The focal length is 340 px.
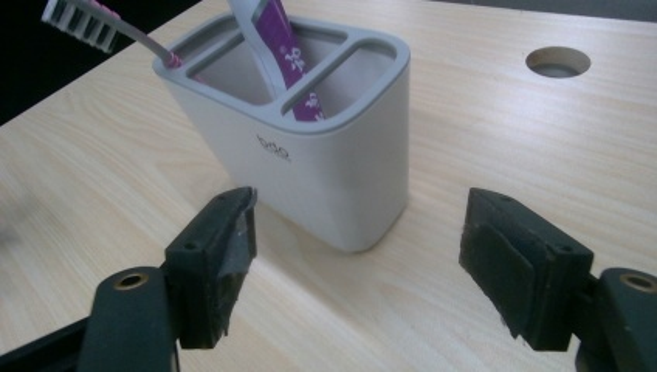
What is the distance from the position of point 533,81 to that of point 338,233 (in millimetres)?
230

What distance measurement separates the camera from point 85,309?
0.24 metres

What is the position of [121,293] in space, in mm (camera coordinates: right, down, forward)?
(-37, 19, 61)

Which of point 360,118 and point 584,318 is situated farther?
point 360,118

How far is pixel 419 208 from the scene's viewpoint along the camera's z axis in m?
0.23

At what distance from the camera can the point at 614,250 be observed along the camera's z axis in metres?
0.19

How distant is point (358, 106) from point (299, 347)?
141 millimetres

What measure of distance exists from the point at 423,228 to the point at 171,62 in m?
0.18

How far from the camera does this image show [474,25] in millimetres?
360

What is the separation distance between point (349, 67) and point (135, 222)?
223 millimetres

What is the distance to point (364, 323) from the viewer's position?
0.19 m

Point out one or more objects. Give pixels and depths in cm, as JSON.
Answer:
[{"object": "grey plastic three-compartment holder", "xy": [310, 165], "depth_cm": 15.0}, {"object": "pink toothbrush", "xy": [99, 31], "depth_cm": 15.5}]

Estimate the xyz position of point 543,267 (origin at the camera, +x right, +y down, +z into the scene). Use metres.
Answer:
(0.044, 0.016, 0.068)

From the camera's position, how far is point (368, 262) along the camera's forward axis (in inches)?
8.56

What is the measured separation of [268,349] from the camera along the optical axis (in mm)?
196

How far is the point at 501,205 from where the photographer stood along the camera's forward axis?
0.09 meters

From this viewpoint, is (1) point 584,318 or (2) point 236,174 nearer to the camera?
(1) point 584,318
